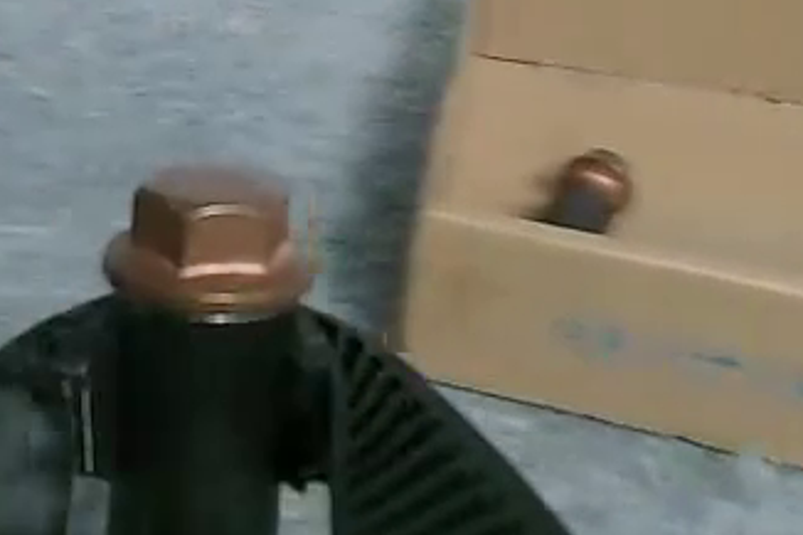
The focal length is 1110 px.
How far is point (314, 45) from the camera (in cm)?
38.4
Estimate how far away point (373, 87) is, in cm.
36.4
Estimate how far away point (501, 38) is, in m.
0.370
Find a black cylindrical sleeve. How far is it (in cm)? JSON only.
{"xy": [198, 474], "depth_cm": 11.2}
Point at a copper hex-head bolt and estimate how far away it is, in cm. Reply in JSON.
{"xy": [208, 242], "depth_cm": 10.8}
